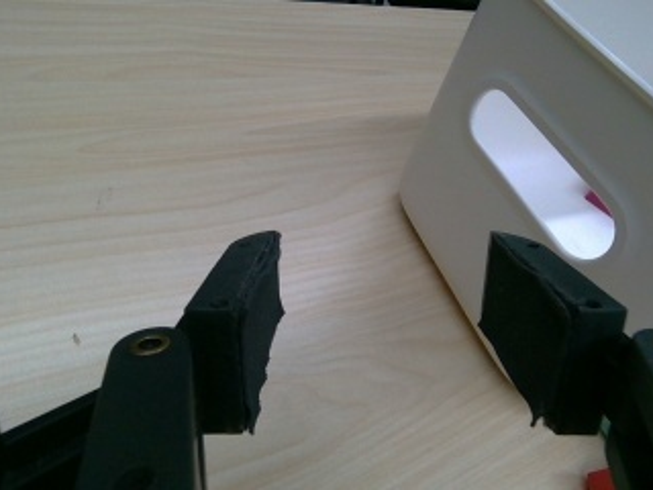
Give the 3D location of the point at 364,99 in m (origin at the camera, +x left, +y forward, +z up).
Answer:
(-0.030, 0.351, 0.116)

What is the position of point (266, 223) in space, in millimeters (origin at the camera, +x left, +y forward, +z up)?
(34, 256, 12)

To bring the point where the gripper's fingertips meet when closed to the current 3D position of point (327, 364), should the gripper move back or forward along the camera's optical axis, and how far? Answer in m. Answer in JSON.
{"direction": "forward", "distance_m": 0.101}

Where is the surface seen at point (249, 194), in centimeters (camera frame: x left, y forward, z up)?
(4.5, 26.6, 3.0)

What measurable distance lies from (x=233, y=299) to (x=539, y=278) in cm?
5.5

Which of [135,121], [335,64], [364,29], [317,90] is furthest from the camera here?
[364,29]

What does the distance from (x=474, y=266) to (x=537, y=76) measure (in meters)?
0.09

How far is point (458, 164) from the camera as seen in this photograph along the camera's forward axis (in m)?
0.22

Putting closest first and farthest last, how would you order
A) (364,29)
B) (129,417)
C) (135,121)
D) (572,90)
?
(129,417), (572,90), (135,121), (364,29)

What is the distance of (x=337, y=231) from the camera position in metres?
0.26

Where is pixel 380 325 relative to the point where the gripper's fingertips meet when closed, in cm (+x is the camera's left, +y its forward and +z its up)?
(-1.4, 12.0, -3.5)

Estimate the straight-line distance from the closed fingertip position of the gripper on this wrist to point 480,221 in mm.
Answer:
114

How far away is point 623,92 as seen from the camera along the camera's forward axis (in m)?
0.14

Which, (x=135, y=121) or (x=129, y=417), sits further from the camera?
(x=135, y=121)

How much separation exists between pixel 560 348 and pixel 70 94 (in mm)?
309

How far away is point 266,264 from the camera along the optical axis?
0.09m

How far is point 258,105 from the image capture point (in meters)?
0.32

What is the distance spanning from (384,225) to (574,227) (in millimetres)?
145

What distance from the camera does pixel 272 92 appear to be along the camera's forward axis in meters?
0.33

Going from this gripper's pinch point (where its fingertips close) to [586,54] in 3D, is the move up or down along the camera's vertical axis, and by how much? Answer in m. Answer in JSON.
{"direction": "up", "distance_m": 0.072}

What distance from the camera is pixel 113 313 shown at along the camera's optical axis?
8.12 inches

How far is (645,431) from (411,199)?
208 mm

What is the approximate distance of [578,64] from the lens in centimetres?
14.7

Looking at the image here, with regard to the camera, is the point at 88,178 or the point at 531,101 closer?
the point at 531,101

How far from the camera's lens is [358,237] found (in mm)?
265

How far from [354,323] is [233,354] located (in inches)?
6.35

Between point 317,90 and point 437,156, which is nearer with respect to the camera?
point 437,156
